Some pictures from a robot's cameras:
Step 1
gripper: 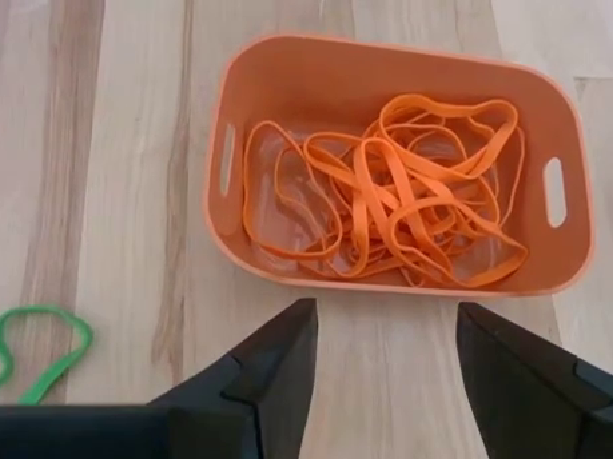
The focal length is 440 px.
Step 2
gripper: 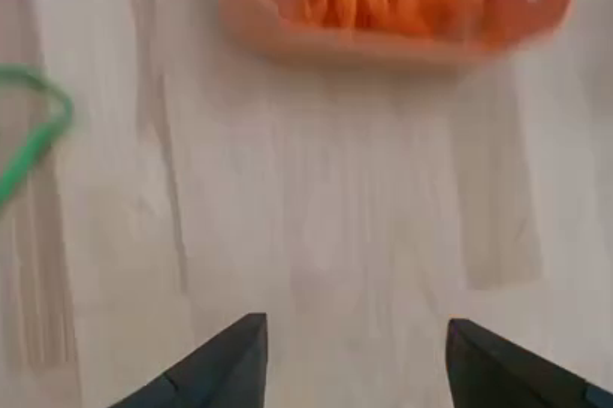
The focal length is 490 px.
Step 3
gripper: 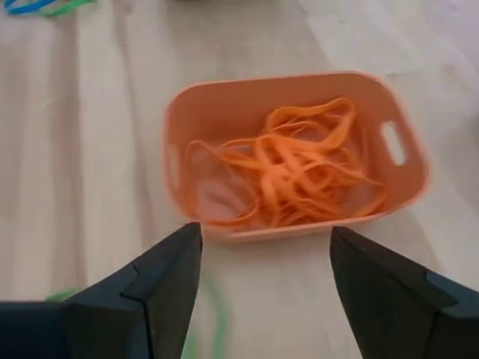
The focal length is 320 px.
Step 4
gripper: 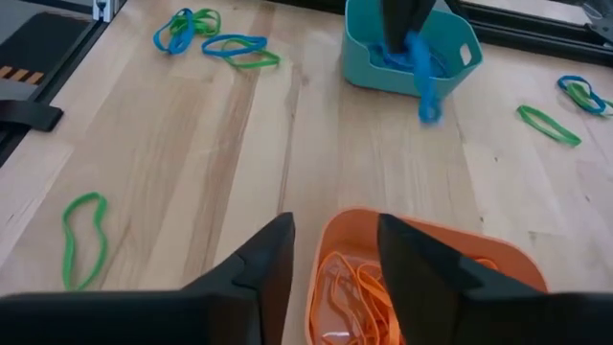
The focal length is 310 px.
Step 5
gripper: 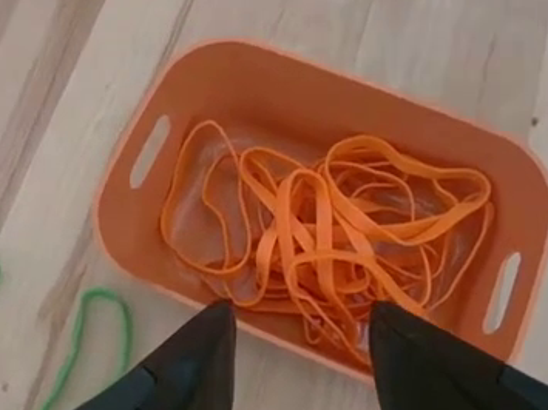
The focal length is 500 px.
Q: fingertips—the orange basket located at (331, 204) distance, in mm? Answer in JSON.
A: {"result_mm": 99}
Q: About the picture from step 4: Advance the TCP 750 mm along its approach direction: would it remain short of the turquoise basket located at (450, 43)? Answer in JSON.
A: {"result": false}
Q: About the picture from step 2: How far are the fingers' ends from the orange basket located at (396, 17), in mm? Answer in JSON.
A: {"result_mm": 166}
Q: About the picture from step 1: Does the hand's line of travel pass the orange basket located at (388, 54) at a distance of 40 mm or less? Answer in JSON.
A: {"result": false}
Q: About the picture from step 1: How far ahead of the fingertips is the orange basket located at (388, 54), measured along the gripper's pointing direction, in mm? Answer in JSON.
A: {"result_mm": 108}
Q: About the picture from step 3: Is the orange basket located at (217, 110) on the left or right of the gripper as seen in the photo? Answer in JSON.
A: {"result": "left"}
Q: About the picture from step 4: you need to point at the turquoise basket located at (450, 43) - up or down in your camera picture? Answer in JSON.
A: {"result": "up"}
